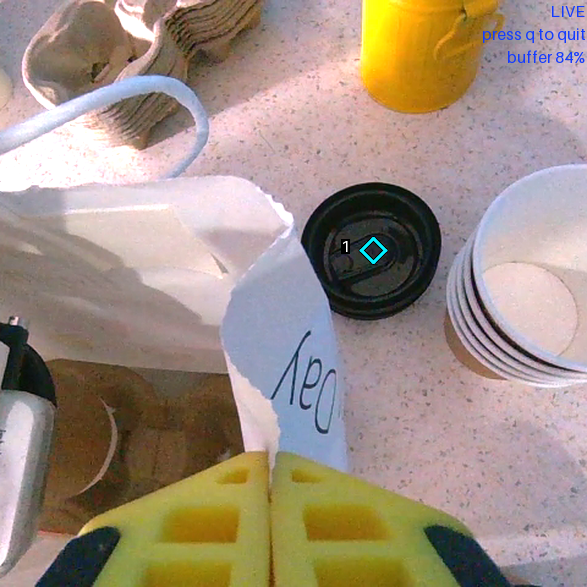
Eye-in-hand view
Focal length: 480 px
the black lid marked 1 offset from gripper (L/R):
Right 0.07 m.
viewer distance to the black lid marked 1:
0.33 m.
